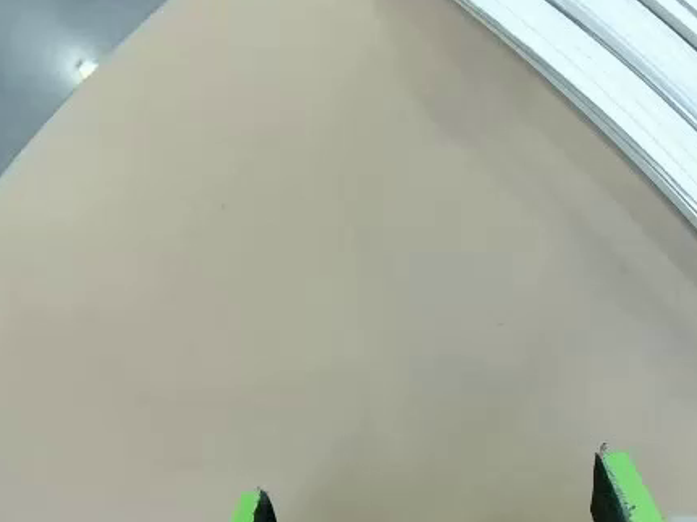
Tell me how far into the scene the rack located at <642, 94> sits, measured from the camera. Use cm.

23.3 centimeters

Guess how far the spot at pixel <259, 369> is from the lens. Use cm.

26.2 centimeters

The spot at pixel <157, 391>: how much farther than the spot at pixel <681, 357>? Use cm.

6.0 centimeters

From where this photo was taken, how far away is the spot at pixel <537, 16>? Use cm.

25.3 centimeters

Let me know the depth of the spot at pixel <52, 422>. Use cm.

29.0 centimeters

